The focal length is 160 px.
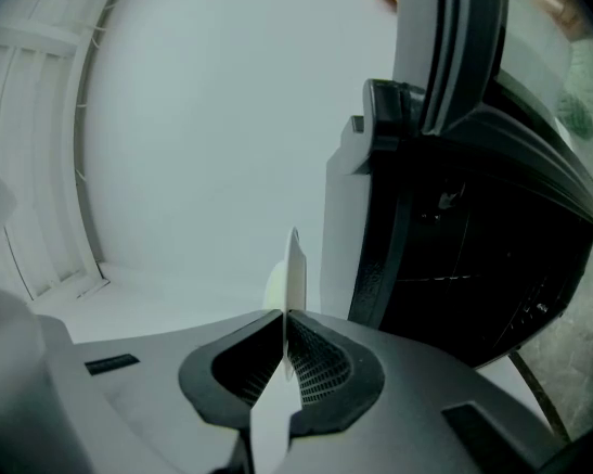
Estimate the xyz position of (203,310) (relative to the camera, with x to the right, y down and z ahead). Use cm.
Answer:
(-50.6, 41.0, 77.6)

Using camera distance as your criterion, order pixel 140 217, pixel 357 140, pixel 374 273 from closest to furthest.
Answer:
pixel 357 140
pixel 374 273
pixel 140 217

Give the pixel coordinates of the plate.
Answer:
(293,274)

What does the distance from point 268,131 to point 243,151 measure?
12.7cm

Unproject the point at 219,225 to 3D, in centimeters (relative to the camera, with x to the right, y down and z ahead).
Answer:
(-35.3, -5.4, 70.3)

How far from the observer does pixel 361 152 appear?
9.9cm

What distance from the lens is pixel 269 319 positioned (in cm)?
9.2

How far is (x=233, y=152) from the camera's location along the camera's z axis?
0.595 m

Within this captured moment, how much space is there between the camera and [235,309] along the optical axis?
2.625 feet

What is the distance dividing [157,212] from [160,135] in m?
0.397

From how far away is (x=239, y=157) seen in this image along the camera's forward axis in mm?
603

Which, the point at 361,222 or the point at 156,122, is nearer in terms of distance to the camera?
the point at 361,222

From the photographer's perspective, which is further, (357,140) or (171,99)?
(171,99)

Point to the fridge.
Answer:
(458, 274)

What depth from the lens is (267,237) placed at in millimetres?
709

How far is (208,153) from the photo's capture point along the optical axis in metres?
0.597

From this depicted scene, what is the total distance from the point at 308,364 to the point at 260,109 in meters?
0.747

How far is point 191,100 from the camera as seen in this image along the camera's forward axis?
1.673 ft

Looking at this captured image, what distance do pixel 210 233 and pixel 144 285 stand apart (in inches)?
29.13
